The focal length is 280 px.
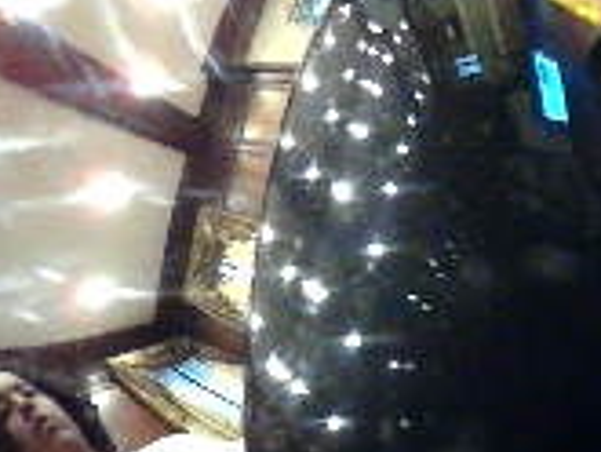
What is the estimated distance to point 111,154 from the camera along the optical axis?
317.8 cm

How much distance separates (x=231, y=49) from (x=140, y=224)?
300.5 centimetres

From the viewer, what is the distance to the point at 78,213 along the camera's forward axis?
9.885 ft

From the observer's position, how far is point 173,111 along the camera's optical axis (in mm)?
3659

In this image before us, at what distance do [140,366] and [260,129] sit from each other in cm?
399.2

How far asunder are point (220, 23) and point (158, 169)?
244.0cm

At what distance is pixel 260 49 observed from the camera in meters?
3.797

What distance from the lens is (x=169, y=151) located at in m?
3.914

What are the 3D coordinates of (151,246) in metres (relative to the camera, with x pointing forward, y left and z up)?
(4.097, 2.242, -0.385)

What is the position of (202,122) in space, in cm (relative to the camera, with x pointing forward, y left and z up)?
(410.3, 157.1, 155.7)

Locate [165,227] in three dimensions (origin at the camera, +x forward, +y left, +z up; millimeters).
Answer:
(4236, 2077, -99)

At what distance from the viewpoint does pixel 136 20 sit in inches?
105.06

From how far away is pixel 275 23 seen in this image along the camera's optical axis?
12.020 ft

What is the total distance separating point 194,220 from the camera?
4.460 meters

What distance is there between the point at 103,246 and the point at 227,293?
6.172ft

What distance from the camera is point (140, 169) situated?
142.25 inches

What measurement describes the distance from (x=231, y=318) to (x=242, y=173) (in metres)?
2.232

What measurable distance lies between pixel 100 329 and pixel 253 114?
153.97 inches
